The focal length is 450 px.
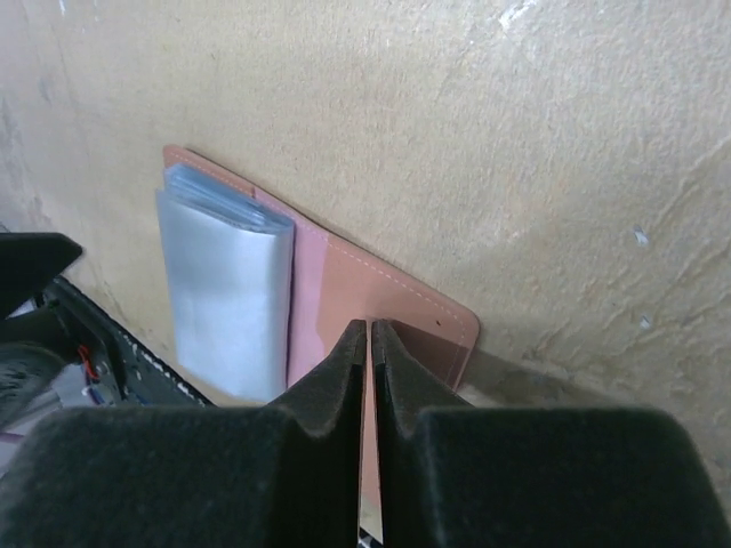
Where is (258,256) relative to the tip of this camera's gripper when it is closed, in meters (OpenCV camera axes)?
(-0.041, -0.024, 0.014)

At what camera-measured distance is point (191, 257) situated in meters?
0.18

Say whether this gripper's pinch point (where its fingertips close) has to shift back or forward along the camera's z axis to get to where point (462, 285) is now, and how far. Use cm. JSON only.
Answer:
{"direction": "back", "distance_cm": 2.2}

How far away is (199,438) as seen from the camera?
33 mm

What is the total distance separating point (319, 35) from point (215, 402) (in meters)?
0.24

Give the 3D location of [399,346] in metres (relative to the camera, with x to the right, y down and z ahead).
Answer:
(0.007, 0.017, 0.115)

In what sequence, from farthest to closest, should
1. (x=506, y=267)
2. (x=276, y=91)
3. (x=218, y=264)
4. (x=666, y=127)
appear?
(x=218, y=264)
(x=276, y=91)
(x=506, y=267)
(x=666, y=127)

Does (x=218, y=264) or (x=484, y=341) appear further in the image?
(x=218, y=264)

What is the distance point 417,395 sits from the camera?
8.4 centimetres

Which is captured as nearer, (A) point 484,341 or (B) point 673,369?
(B) point 673,369

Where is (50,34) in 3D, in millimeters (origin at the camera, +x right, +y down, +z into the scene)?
(-184, -140, 254)

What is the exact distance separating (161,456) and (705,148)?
0.320ft

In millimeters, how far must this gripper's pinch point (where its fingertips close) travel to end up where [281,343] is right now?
56

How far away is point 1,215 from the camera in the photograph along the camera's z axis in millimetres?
548

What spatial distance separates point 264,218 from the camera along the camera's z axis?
0.16 meters

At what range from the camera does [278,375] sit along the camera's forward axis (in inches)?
7.87

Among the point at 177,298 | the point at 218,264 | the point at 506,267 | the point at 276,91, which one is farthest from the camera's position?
the point at 177,298

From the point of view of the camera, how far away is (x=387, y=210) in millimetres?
136

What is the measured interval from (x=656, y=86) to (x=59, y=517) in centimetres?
10.4

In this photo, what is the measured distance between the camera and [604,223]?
97 mm

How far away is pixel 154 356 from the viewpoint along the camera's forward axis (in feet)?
1.12

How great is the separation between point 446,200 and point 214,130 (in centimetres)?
11.1

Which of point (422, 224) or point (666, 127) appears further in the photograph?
point (422, 224)

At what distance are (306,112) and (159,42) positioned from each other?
91 millimetres

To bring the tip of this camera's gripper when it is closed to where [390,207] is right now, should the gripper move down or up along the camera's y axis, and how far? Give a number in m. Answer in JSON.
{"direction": "up", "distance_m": 0.038}

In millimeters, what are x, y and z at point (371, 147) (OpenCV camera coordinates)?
(0, -39, 132)
